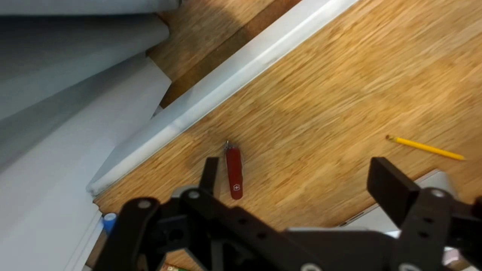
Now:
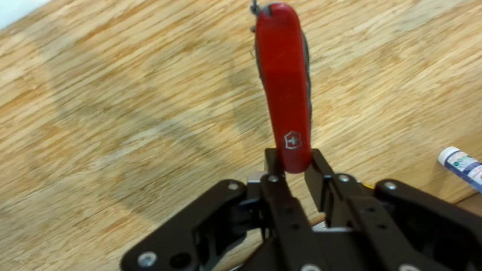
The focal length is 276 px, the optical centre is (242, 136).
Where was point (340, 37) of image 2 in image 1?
[413, 57]
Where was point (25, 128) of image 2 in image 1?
[249, 127]
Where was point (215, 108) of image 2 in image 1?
[341, 107]
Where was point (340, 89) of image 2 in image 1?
[417, 87]
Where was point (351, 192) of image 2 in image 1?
on the gripper
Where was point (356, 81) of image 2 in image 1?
[427, 81]
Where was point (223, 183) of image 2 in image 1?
on the gripper
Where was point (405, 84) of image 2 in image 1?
[463, 78]
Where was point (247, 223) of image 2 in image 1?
on the gripper
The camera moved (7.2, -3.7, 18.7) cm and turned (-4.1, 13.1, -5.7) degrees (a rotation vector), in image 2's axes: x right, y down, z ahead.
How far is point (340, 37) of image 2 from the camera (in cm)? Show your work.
Same point in image 1: (413, 57)
Lens distortion: small
With the camera's turn undone = (413, 57) rotated by (4.1, -13.1, 5.7) degrees = (345, 58)
Parallax in y = 58 - 37 = 21 px
Pixels from centre = 58 - 136 = -78 px
Depth = (focal length * move down - pixels from centre * move ahead) / parallax = (276 * (-3.7) - (-78) * 18.7) / 21 = (-1021.2 - (-1458.6)) / 21 = 437.4 / 21 = 20.8 cm
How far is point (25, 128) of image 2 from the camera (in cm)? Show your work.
Same point in image 1: (249, 127)
Lens distortion: small
With the camera's turn undone = (249, 127) rotated by (4.1, -13.1, 5.7) degrees = (187, 104)
Parallax in x = 187 - 25 = 162 px
Pixels from centre = 187 - 242 = -55 px
Depth = (focal length * move right - pixels from centre * move ahead) / parallax = (276 * 7.2 - (-55) * 18.7) / 162 = (1987.2 - (-1028.5)) / 162 = 3015.7 / 162 = 18.6 cm
